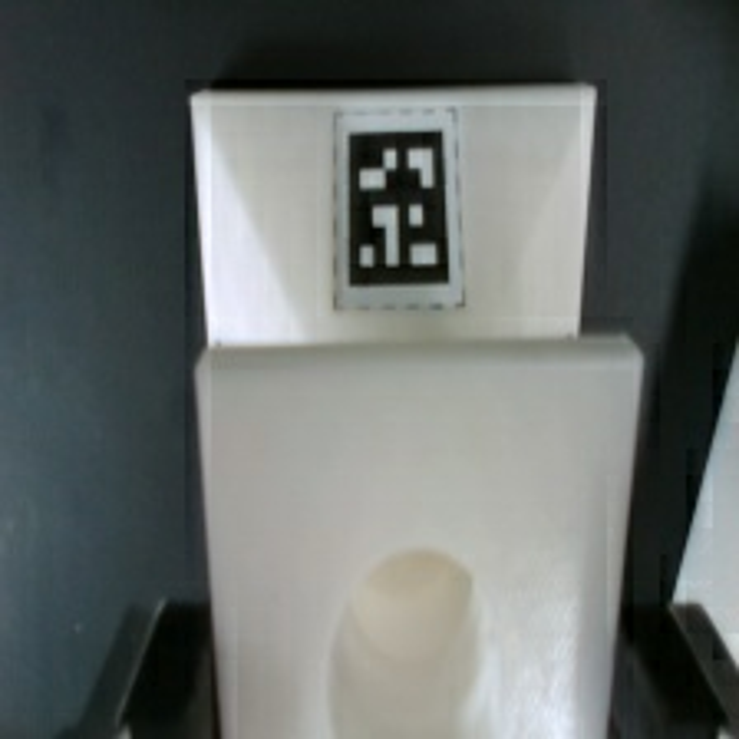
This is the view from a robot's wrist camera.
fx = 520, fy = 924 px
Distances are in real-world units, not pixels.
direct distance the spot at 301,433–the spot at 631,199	9.5 centimeters.
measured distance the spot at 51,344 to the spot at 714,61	16.2 centimeters.
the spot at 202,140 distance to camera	9.4 centimeters.
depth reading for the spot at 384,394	6.8 centimeters.
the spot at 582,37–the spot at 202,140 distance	8.4 centimeters.
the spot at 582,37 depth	11.8 centimeters.
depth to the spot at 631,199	12.5 centimeters.
